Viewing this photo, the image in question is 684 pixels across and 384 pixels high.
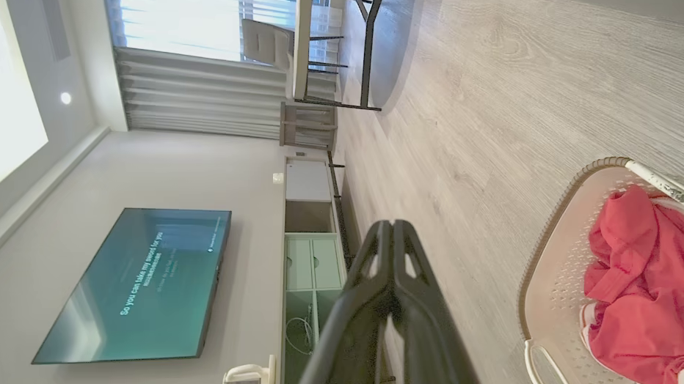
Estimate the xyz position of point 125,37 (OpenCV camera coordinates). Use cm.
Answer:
(-215.4, -155.3, 381.3)

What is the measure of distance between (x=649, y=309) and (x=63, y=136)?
14.268ft

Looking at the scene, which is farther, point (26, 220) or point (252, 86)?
point (252, 86)

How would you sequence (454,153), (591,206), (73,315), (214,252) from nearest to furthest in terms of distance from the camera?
(591,206), (454,153), (73,315), (214,252)

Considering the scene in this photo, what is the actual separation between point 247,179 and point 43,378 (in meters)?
2.061

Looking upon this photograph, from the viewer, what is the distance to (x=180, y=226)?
2930mm

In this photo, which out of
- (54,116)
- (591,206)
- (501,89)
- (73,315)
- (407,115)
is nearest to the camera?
(591,206)

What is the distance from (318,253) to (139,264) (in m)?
1.261

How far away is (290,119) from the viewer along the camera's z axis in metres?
3.865

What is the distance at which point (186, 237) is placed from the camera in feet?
9.308

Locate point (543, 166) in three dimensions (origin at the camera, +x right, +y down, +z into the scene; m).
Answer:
(0.391, -0.048, 0.660)

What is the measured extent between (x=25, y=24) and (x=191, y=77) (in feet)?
4.363

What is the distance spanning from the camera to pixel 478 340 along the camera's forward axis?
2.945 ft

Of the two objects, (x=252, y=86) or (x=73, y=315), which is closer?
(x=73, y=315)

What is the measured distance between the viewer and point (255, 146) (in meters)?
4.245

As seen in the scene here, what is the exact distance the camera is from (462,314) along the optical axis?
983 mm

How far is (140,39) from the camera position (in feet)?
12.559

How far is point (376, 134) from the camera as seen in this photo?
2015 millimetres

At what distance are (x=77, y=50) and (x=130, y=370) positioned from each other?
3116mm

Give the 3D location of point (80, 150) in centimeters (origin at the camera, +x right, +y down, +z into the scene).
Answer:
(-244.8, -40.0, 370.8)

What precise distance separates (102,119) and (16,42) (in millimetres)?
1284

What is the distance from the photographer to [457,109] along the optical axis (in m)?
1.025

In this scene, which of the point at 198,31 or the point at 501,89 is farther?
the point at 198,31
